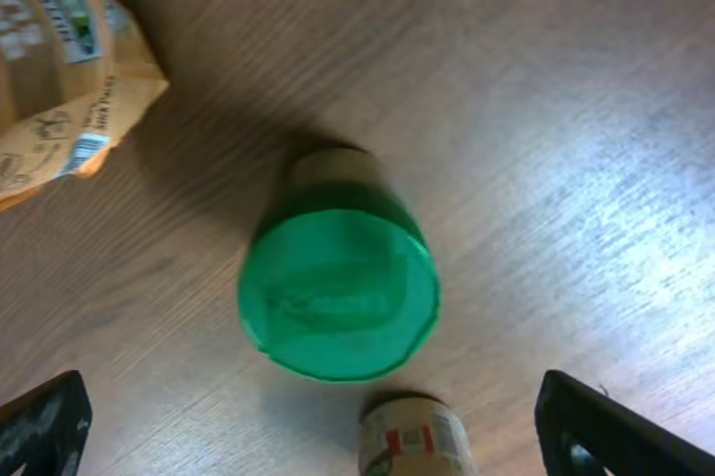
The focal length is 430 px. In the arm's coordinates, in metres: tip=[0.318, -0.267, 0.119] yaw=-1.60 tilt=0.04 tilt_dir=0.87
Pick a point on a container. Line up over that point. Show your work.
Container: at (338, 277)
Spot straight below the gripper: (323, 291)
Gap right in the picture ≈ 0.005 m
Gap up in the picture ≈ 0.006 m
Picture right, in the arm's axes = (cos(yaw), sin(yaw)) = (cos(-1.60), sin(-1.60)) = (-0.029, -1.000)
Picture up, in the arm's axes = (-sin(yaw), cos(yaw)) = (1.000, -0.029)
Move = gap right × picture right + gap up × picture up = 0.005 × (-0.029, -1.000) + 0.006 × (1.000, -0.029) = (0.006, -0.005) m
New position = tip + move = (0.318, -0.267) + (0.006, -0.005) = (0.324, -0.272) m
Length of the move = √(0.006² + (-0.005)²) = 0.008 m
Lined up before moving (within 0.02 m)? 0.008 < 0.02, so yes
